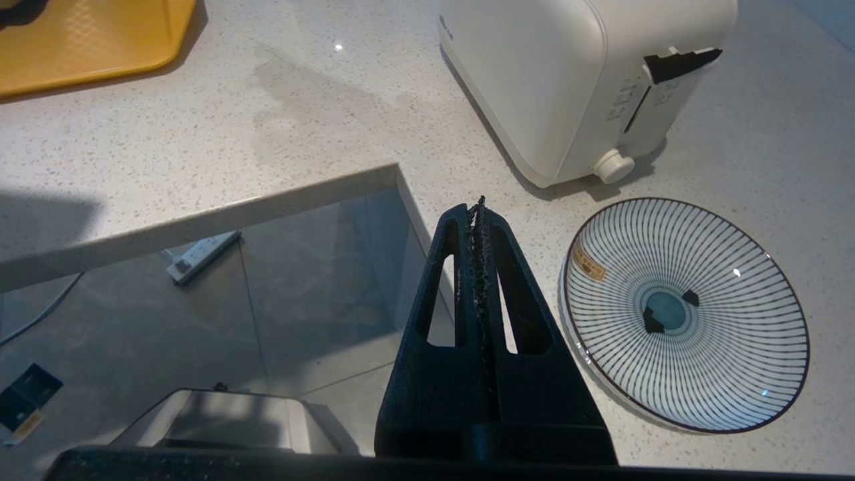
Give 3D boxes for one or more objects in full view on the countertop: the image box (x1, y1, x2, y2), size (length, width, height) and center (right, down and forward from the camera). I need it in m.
- striped round plate: [561, 198, 809, 432]; [0.187, 0.178, 0.030]; [0.204, 0.053, 0.347] m

